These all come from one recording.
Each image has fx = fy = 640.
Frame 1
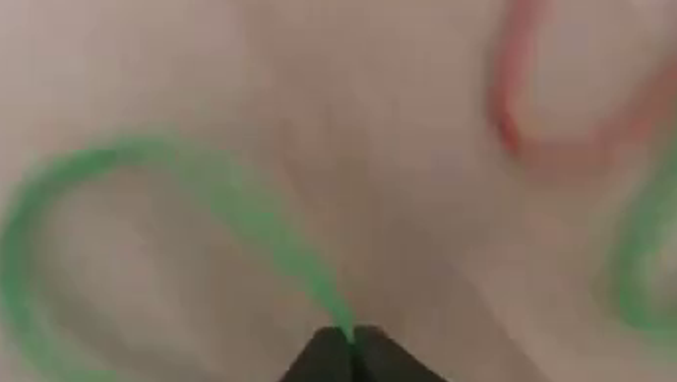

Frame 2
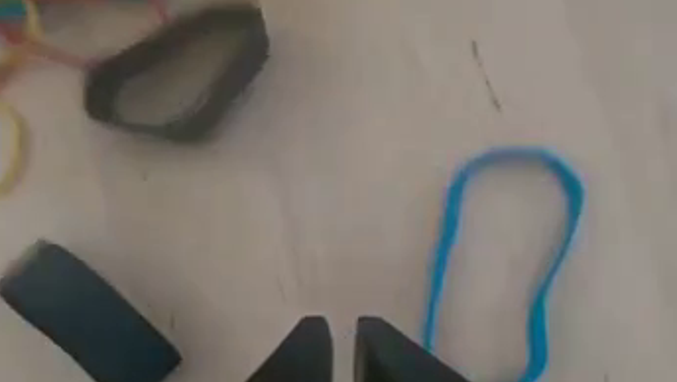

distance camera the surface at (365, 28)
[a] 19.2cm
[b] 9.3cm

[a]

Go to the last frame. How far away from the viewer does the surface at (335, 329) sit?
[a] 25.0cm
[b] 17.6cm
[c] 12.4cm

[b]

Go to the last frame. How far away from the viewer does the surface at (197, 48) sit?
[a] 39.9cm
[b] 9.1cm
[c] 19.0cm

[c]

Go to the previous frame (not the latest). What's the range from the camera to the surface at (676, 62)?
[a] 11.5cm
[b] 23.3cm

[a]

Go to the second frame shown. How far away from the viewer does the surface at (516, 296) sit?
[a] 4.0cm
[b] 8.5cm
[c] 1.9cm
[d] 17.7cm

[d]

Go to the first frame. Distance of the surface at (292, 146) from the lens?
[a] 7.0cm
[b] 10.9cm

[b]

